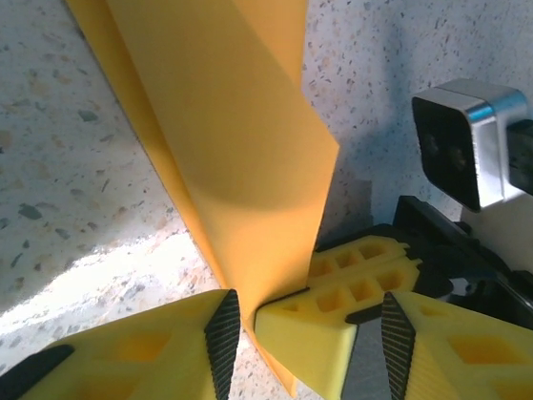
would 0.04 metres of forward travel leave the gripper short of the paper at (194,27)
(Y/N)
N.
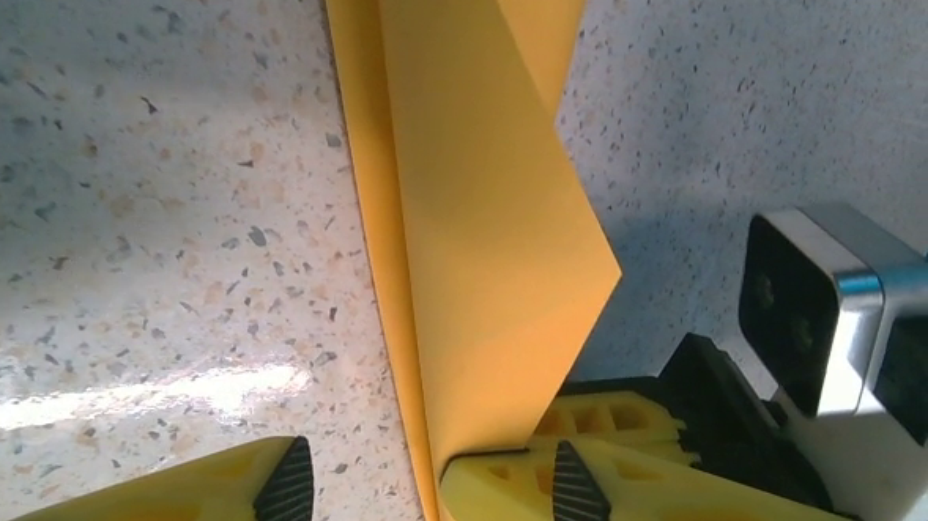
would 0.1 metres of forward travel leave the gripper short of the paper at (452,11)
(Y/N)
N.
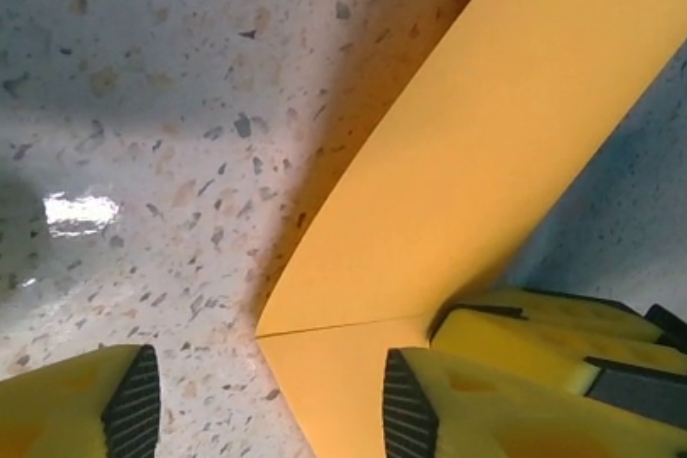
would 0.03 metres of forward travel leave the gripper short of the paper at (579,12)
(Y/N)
Y.
